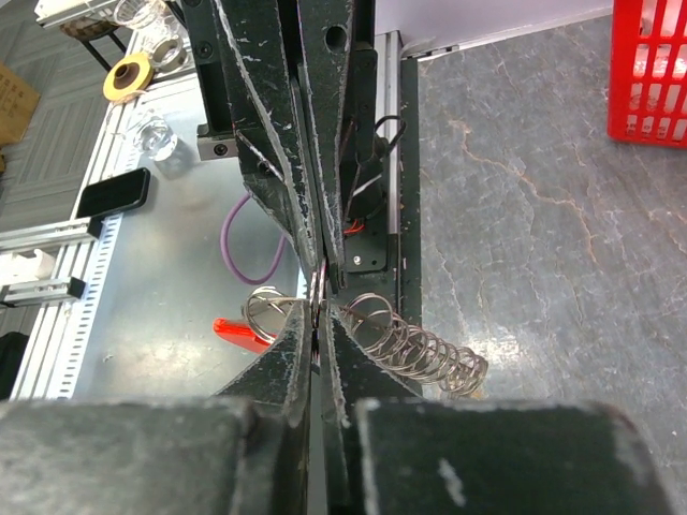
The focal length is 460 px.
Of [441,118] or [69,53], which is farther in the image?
[69,53]

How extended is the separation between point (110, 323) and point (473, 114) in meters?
0.599

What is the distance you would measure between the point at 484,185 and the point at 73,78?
283.4 cm

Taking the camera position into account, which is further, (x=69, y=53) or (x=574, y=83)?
(x=69, y=53)

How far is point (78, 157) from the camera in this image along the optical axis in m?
2.237

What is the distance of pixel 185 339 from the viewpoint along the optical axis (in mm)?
617

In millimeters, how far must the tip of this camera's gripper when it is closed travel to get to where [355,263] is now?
423

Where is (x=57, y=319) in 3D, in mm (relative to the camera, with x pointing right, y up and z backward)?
(-455, -98, -711)

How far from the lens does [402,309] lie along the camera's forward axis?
0.553 metres

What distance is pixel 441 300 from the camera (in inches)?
20.87

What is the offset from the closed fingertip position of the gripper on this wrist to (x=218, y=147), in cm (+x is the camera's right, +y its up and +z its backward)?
(-4.7, 6.7, -5.3)

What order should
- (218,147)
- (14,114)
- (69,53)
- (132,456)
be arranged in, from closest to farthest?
(132,456) < (218,147) < (14,114) < (69,53)

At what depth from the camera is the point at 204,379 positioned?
58.2 centimetres

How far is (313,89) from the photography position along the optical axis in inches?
5.91

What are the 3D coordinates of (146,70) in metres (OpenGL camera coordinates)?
(-0.393, 0.373, -0.901)

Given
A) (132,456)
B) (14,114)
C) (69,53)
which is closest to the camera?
(132,456)

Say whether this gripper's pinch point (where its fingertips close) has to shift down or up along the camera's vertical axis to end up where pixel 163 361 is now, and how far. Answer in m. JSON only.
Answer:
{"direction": "down", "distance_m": 0.122}

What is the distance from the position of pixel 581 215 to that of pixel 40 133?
9.259 feet

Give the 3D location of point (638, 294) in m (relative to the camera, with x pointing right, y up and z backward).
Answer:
(0.291, -0.037, -0.469)

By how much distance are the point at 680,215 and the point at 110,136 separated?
0.905 meters

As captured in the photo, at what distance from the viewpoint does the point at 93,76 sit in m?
2.520

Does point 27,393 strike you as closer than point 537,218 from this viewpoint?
No

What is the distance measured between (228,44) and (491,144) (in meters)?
0.494

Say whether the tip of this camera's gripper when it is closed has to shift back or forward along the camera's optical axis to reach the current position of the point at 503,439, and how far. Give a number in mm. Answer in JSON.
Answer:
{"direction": "back", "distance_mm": 116}

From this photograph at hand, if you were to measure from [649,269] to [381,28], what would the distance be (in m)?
0.522

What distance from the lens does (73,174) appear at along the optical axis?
2.189 metres

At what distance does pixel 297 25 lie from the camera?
15.2 centimetres
